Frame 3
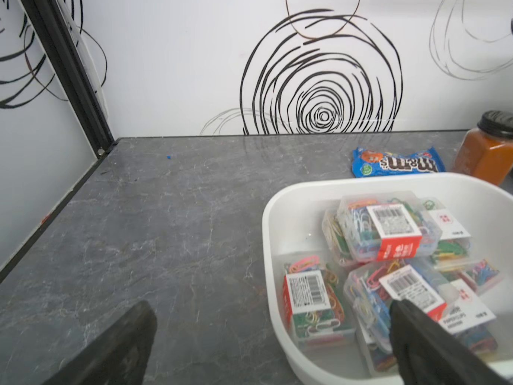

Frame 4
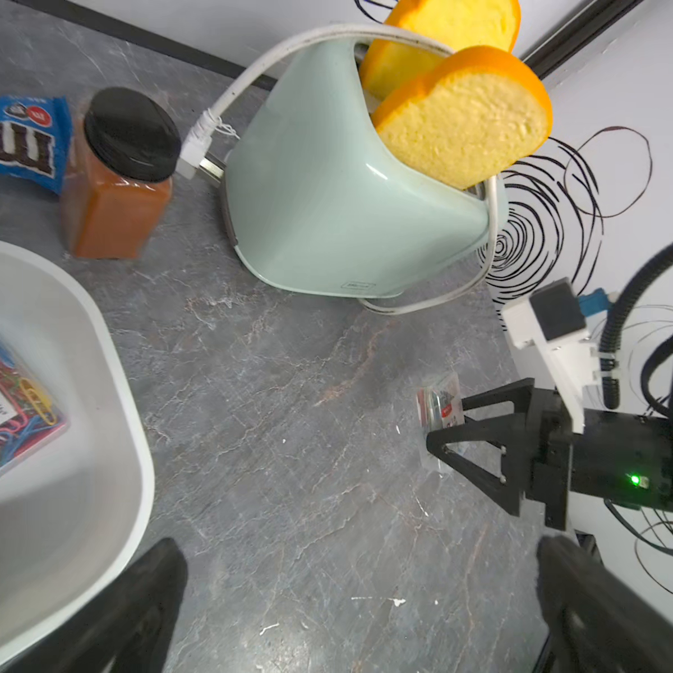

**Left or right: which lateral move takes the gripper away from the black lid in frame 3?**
left

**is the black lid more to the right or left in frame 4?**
left

